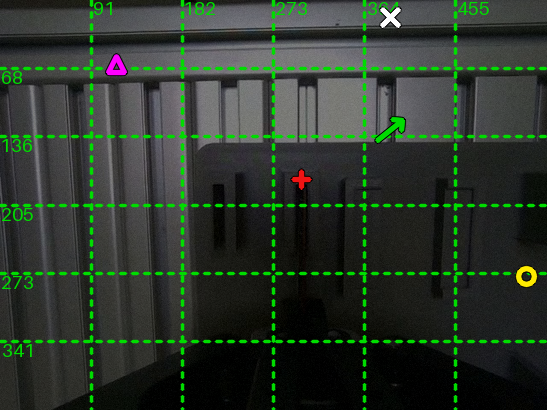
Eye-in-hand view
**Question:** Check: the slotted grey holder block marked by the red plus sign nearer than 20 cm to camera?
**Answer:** Yes.

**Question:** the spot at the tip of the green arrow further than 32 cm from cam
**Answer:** No.

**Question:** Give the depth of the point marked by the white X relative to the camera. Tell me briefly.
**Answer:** 16.4 cm from the camera.

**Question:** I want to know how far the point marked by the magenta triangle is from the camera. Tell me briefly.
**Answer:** Somewhere near 17.0 cm.

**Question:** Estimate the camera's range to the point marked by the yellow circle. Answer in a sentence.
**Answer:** Its depth is about 16.7 cm.

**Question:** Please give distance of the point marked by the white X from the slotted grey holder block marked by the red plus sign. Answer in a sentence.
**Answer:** My estimate is 9.3 cm.

